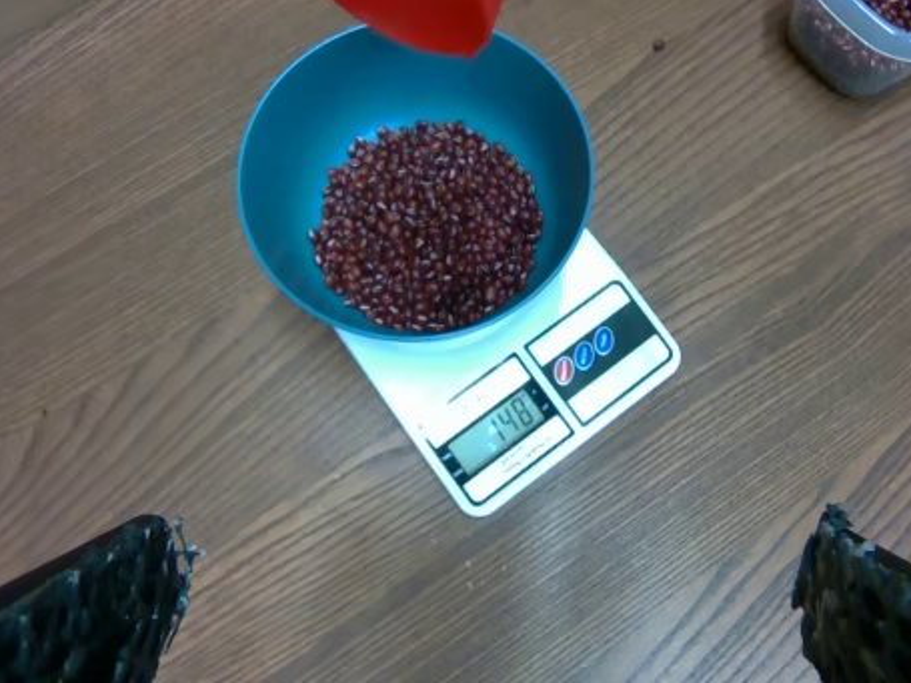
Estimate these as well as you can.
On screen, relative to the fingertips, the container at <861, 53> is higher.
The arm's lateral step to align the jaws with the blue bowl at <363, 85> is 0.07 m to the left.
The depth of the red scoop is 0.20 m.
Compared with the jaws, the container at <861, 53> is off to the right.
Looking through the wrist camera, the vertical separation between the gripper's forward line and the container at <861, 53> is 0.05 m up.
